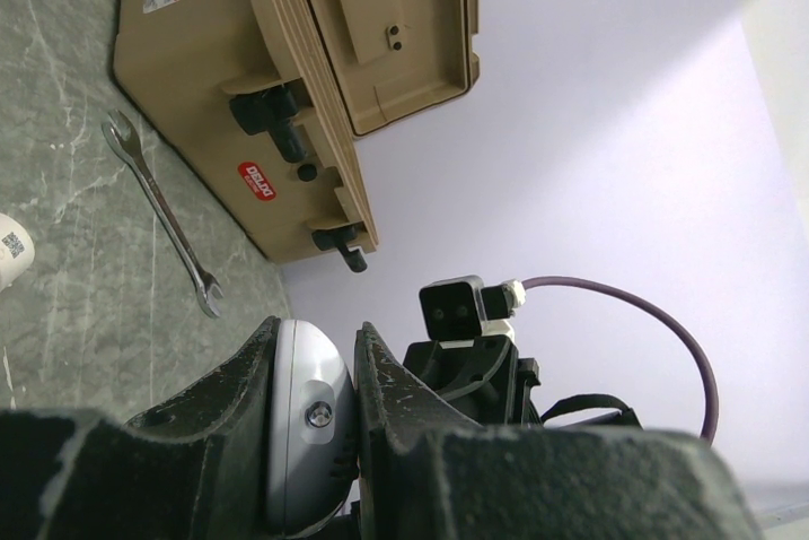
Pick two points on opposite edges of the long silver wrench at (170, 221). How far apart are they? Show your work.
Real span ≈ 20.3 cm
Endpoints: (108, 113), (212, 295)
Span in the image = sqrt((212 - 108)^2 + (295 - 113)^2) = 210 px
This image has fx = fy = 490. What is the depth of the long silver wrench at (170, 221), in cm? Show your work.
Distance from the camera = focal length * real span / span in the image = 490 * 20.3 / 210 = 47.4 cm
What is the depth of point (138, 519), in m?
0.05
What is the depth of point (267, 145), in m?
0.55
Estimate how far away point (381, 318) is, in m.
0.85
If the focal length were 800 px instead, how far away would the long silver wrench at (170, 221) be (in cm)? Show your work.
Distance from the camera = focal length * real span / span in the image = 800 * 20.3 / 210 = 77.3 cm
